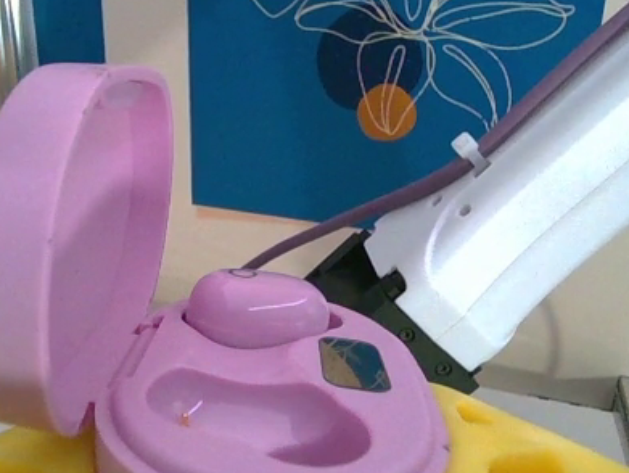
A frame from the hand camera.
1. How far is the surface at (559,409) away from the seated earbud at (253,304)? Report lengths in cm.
63.1cm
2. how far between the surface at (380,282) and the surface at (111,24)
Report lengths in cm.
58.6cm
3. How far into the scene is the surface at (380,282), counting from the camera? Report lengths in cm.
25.9cm
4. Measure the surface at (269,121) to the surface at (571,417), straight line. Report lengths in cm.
42.7cm
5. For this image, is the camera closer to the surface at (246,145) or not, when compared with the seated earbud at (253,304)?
no
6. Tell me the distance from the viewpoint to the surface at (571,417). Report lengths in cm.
63.5cm
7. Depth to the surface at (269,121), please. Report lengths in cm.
70.2cm
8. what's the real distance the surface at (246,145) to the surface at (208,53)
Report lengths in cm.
11.2cm
